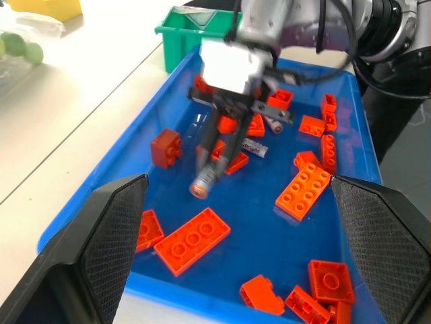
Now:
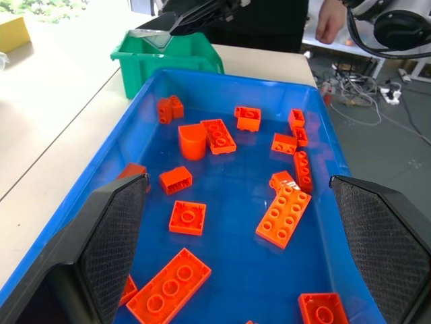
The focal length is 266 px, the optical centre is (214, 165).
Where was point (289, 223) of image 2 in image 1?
[309, 197]
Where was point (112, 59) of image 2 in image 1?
[156, 32]
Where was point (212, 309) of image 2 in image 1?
[228, 262]
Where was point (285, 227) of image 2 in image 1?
[304, 201]
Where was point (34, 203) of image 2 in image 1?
[80, 156]
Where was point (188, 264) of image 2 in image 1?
[210, 222]
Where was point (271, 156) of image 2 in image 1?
[298, 137]
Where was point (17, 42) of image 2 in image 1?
[71, 13]
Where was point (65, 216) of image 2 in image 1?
[110, 163]
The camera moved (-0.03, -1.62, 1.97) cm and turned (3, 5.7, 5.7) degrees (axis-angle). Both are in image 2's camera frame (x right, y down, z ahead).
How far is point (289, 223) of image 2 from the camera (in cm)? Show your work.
Match in image 1: (309, 197)
Lens distortion: small
Without the rotation = (309, 197) rotated by (-3, -5.7, -5.7) degrees = (284, 202)
Disparity in y = 202 − 223 = -21 px
Pixels from centre = 202 − 165 = 37 px
Depth = (focal length × move down − pixels from centre × move ahead) ÷ disparity = (266 × (-1.62) − 37 × 1.97) ÷ (-21) = (-430.92 − 72.89) ÷ (-21) = -503.81 ÷ (-21) = 24.0 cm
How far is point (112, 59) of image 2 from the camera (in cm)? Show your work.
Match in image 1: (156, 32)
Lens distortion: small
Without the rotation = (156, 32) rotated by (-3, -5.7, -5.7) degrees = (117, 53)
Disparity in y = 53 − 59 = -6 px, too small to triangulate
Estimated depth ≈ 36.9 cm
